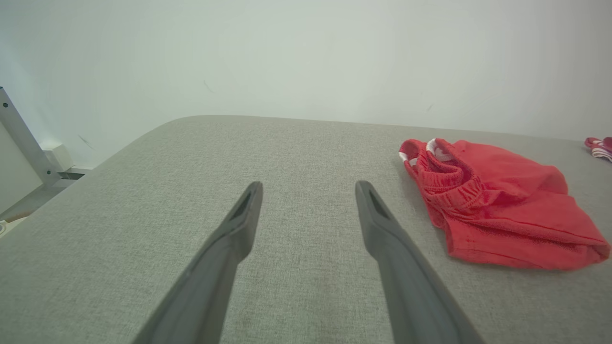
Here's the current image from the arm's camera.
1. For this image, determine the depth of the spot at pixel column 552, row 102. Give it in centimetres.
around 55.6 cm
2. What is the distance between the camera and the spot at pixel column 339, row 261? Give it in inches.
around 7.8 in
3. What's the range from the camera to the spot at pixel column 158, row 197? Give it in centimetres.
around 25.5 cm
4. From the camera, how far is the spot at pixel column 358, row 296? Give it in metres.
around 0.175 m
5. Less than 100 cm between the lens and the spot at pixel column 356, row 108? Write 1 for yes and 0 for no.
1
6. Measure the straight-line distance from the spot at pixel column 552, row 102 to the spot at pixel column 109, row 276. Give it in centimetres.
around 93.3 cm
